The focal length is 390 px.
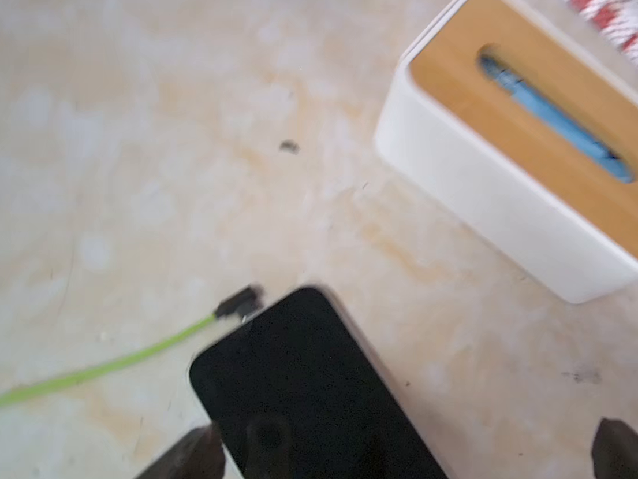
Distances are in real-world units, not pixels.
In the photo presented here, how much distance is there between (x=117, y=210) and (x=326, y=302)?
0.113m

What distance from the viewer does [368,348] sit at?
20.5 cm

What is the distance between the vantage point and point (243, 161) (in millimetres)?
240

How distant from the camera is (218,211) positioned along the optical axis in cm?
22.6

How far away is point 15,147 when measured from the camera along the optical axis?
228mm

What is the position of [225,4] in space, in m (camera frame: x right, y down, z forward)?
(-0.060, -0.149, 0.285)

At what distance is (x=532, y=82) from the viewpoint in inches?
8.46

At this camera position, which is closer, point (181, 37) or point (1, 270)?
point (1, 270)

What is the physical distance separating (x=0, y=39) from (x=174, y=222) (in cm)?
13.5

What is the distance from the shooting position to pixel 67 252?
8.29 inches

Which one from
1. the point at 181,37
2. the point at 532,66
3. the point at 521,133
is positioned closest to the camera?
the point at 521,133

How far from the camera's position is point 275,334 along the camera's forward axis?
7.78 inches

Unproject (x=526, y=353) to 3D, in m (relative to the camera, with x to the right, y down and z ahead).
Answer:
(0.125, 0.065, 0.213)

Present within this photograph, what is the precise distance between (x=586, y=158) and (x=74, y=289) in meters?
0.271

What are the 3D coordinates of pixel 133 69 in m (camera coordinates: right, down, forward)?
(-0.103, -0.092, 0.255)

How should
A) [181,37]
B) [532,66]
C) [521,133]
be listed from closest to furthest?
[521,133], [532,66], [181,37]

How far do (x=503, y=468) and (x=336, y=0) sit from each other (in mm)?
318

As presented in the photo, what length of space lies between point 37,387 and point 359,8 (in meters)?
0.293

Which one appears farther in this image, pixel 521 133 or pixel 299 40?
pixel 299 40

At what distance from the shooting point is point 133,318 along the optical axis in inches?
7.94

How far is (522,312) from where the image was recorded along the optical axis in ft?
0.730

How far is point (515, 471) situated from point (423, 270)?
11.3cm

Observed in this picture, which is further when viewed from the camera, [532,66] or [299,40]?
[299,40]
